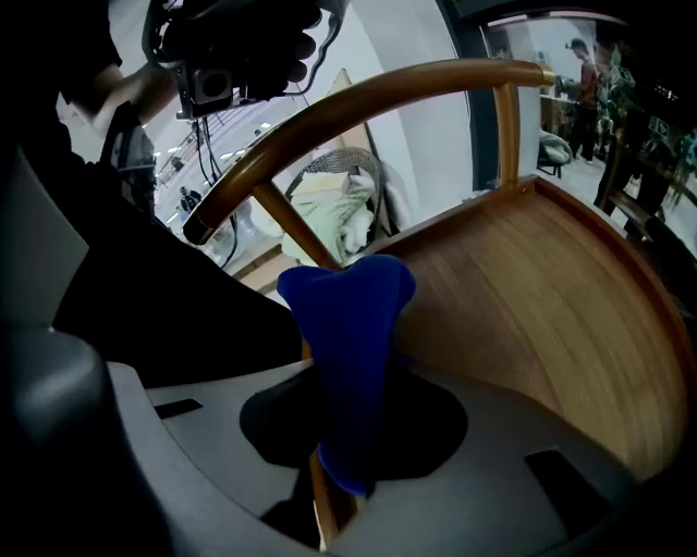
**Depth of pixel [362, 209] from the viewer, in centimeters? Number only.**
61.6

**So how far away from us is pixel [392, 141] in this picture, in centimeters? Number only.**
46.4

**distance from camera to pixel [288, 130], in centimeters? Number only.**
7.9

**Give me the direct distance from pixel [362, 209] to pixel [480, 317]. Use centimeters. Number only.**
60.1

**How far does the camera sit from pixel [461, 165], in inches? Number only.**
17.7

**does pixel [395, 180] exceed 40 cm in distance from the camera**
Yes.

